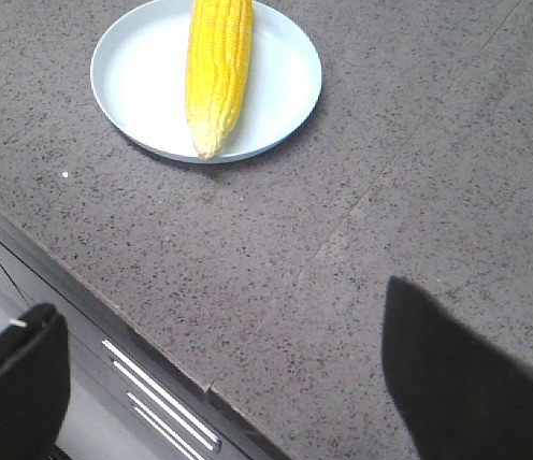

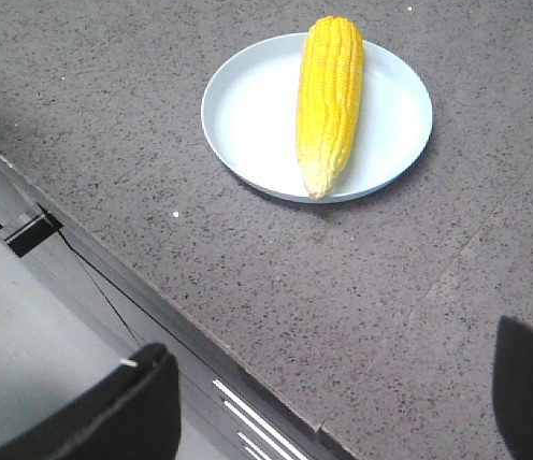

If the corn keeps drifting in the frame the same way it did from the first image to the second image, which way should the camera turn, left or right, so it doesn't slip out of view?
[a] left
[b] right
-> b
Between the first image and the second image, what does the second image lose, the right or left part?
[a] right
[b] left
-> a
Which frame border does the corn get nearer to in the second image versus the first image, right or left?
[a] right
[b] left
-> a
